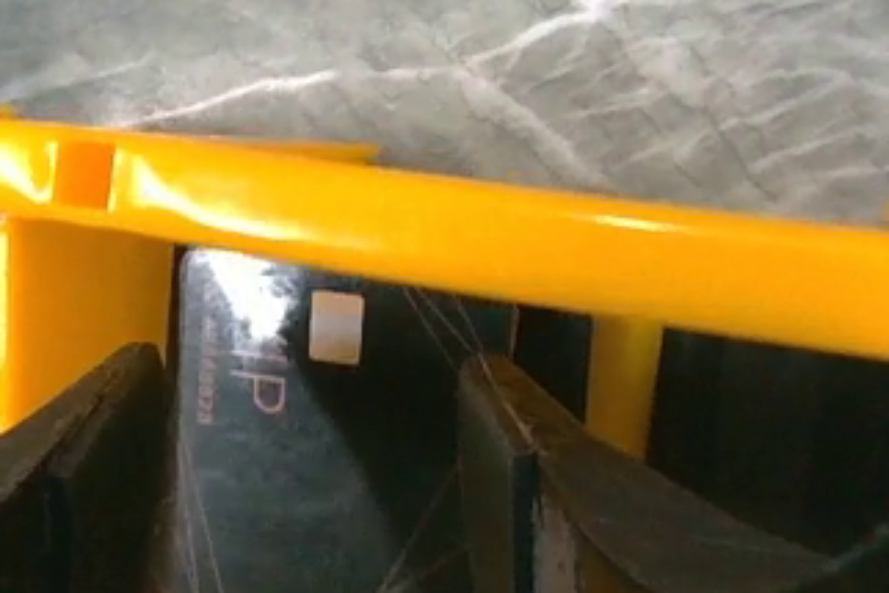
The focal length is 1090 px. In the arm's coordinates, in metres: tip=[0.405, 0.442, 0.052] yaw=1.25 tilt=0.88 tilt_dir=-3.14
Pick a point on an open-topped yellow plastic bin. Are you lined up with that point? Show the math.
Open-topped yellow plastic bin: at (70, 216)
Spot straight below the gripper: (375, 337)
Error right in the picture ≈ -0.013 m
Error up in the picture ≈ 0.020 m
Picture right, in the arm's axes = (cos(yaw), sin(yaw)) = (cos(1.25), sin(1.25)) = (0.315, 0.949)
Picture up, in the arm's axes = (-sin(yaw), cos(yaw)) = (-0.949, 0.315)
Move = error right * picture right + error up * picture up = -0.013 * (0.315, 0.949) + 0.020 * (-0.949, 0.315) = (-0.023, -0.006) m
Target = tip + move = (0.405, 0.442) + (-0.023, -0.006) = (0.382, 0.436) m
Length of the move = sqrt((-0.023)^2 + (-0.006)^2) = 0.024 m
Lined up (within 0.02 m)? 0.024 >= 0.02, so no
